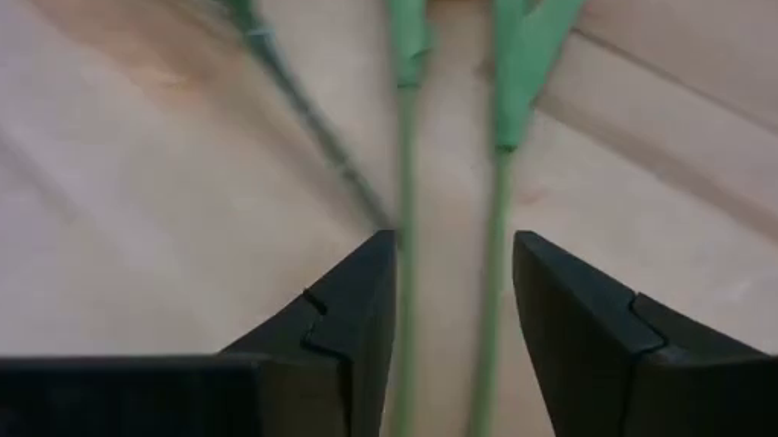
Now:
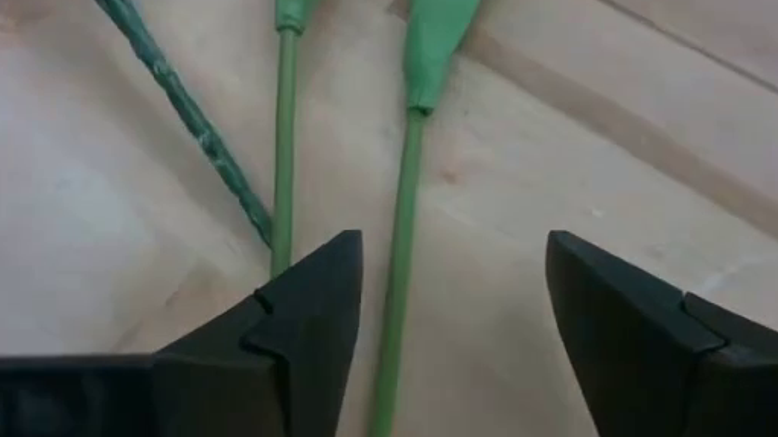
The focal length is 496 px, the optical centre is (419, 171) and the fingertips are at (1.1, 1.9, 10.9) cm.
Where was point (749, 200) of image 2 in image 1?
[770, 224]
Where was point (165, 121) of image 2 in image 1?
[312, 154]
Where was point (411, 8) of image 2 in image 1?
[496, 73]
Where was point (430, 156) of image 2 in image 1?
[513, 183]
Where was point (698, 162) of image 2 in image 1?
[726, 192]
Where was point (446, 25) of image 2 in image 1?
[524, 85]
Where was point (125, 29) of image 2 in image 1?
[283, 86]
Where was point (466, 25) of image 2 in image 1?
[539, 85]
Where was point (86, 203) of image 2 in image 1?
[254, 214]
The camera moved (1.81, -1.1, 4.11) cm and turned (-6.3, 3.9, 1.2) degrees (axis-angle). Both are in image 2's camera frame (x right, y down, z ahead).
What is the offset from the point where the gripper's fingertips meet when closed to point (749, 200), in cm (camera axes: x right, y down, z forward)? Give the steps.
Same point in image 1: (770, 224)
Lens distortion: small
Without the rotation = (770, 224) rotated by (6.3, -3.9, -1.2) degrees = (721, 161)
Disparity in y = 161 - 200 = -39 px
Pixels from centre = 161 - 171 = -10 px
Depth = (focal length · move down - pixels from centre · move ahead) / disparity = (496 · (-1.1) - (-10) · 4.11) / (-39) = (-545.6 - (-41.1)) / (-39) = -504.5 / (-39) = 12.9 cm
Right of the camera = (x - centre x) · depth / focal length = (749 - 419) · 12.9 / 496 = 8.6 cm
Down from the camera = (y - centre y) · depth / focal length = (200 - 171) · 12.9 / 496 = 0.8 cm
Offset = (right, down, depth) - fingertips = (8.6, 0.8, 12.9) - (1.1, 1.9, 10.9) = (7.5, -1.1, 2.0) cm
Between the fingers? no
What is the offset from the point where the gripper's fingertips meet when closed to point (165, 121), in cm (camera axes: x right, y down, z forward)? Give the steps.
Same point in image 1: (312, 154)
Lens distortion: small
Without the rotation = (312, 154) rotated by (6.3, -3.9, -1.2) degrees = (274, 101)
Disparity in x = 274 - 165 = 109 px
Pixels from centre = 274 - 419 = -145 px
Depth = (focal length · move right - pixels from centre · move ahead) / disparity = (496 · 1.81 - (-145) · 4.11) / 109 = (897.76 - (-595.95)) / 109 = 1493.71 / 109 = 13.7 cm
Right of the camera = (x - centre x) · depth / focal length = (165 - 419) · 13.7 / 496 = -7.0 cm
Down from the camera = (y - centre y) · depth / focal length = (121 - 171) · 13.7 / 496 = -1.4 cm
Offset = (right, down, depth) - fingertips = (-7.0, -1.4, 13.7) - (1.1, 1.9, 10.9) = (-8.1, -3.3, 2.8) cm
Between the fingers? no
